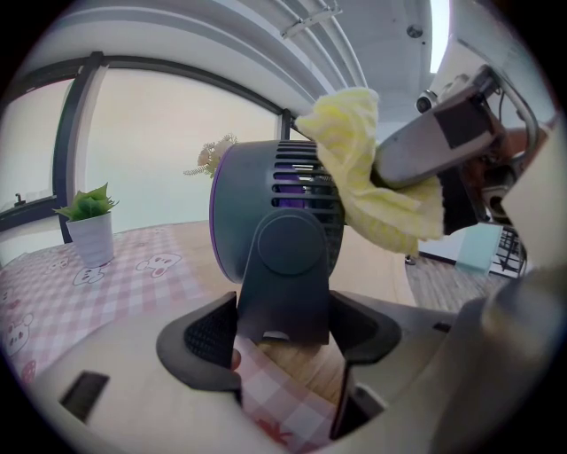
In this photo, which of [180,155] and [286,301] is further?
[180,155]

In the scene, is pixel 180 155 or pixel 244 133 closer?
pixel 180 155

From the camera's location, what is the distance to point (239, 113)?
91.5cm

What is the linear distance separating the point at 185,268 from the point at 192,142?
958 mm

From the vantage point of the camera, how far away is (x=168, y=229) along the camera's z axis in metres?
0.392

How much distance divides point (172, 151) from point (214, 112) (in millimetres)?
450

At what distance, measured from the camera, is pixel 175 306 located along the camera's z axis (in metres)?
0.119

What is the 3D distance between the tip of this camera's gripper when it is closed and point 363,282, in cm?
16.3

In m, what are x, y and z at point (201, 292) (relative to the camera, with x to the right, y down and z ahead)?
(-0.110, 0.088, 0.152)

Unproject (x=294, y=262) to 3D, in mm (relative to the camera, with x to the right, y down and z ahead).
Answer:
(7, 23, 82)

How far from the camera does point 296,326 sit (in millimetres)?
89

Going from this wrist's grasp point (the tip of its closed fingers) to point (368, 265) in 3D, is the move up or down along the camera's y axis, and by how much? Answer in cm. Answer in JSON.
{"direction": "down", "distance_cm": 3.1}

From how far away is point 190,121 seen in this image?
2.171 feet

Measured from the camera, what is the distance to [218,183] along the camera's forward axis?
0.081m

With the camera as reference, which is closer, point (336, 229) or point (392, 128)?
point (336, 229)

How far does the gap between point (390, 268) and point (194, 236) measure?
20.30 inches

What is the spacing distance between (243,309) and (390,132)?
11.641ft

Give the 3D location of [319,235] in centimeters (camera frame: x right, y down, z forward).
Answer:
(2.2, 0.5, 8.1)

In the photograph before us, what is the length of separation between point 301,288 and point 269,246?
1.47 inches

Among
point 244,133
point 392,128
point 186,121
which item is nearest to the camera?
point 186,121

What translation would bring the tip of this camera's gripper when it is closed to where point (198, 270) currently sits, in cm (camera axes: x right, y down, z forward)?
(-15.2, 2.1, 8.7)

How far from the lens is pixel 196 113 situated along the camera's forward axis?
673 millimetres

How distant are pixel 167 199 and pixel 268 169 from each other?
3.138ft

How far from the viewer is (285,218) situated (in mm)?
80

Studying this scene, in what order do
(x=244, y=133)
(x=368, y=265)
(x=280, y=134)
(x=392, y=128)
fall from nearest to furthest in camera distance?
(x=368, y=265) < (x=244, y=133) < (x=280, y=134) < (x=392, y=128)

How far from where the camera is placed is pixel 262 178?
0.322ft

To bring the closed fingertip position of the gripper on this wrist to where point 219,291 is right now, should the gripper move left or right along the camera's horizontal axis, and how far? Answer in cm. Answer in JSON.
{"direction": "left", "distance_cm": 9.5}
